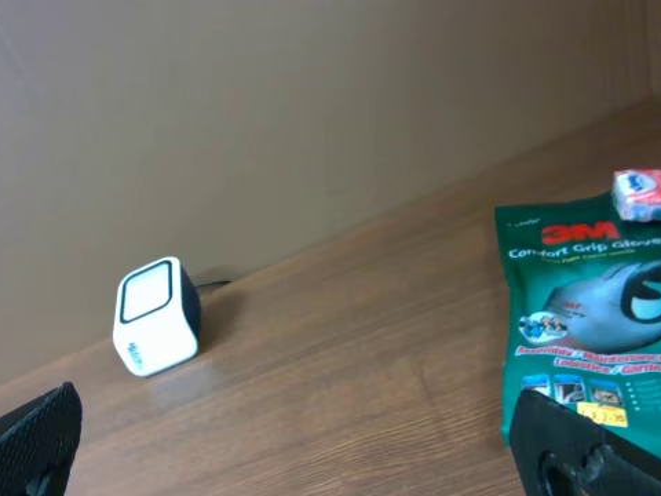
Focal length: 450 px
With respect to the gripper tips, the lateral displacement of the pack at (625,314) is 22.2 cm to the right.
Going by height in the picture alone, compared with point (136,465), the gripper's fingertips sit higher.
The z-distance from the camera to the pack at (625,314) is 29.9 cm.
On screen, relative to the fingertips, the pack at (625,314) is higher.
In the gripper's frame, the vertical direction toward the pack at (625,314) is down.
